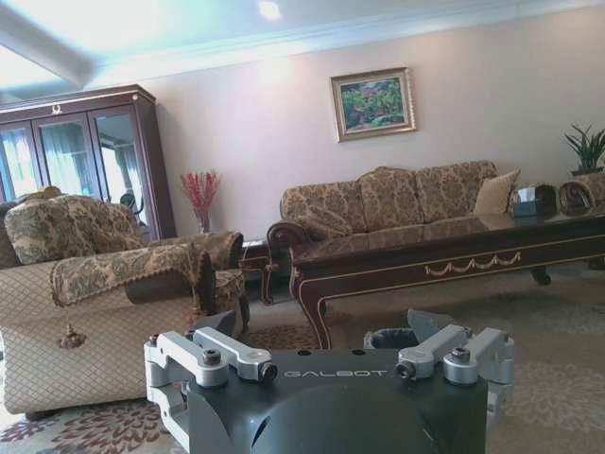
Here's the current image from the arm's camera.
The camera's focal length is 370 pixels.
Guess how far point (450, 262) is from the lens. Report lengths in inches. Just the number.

68.0

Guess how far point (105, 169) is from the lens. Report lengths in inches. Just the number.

132.7

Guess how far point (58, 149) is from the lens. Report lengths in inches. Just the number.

132.3

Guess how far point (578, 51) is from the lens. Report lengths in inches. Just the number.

143.7

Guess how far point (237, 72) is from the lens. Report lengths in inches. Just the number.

144.8

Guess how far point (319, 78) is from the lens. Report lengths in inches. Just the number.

144.9

